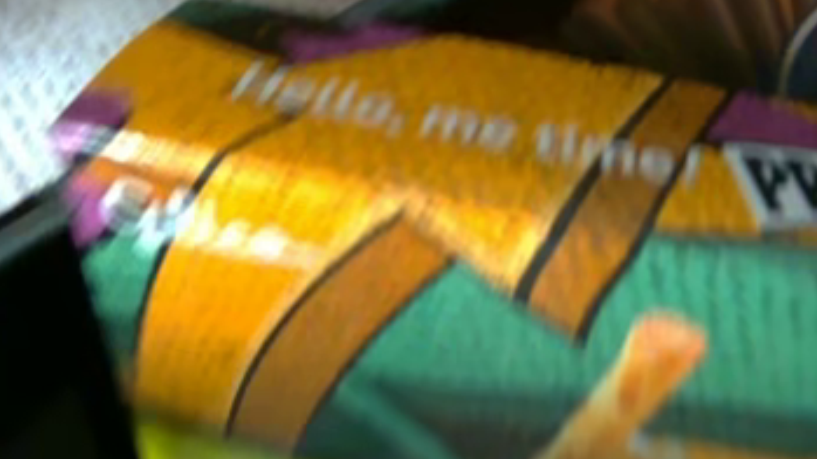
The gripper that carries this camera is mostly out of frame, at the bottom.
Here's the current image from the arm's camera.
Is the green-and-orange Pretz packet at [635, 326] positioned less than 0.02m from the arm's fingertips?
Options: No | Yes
No
